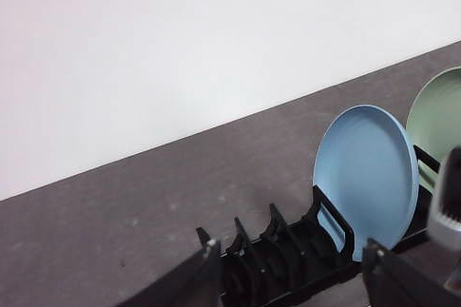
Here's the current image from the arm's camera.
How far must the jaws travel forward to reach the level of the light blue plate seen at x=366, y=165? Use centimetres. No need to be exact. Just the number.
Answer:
42
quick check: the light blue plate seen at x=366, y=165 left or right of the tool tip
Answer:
right
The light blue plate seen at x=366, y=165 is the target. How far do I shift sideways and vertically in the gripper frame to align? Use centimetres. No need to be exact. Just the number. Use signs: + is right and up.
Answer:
[10, -13]
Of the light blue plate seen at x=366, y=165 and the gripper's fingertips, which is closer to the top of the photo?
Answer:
the light blue plate seen at x=366, y=165
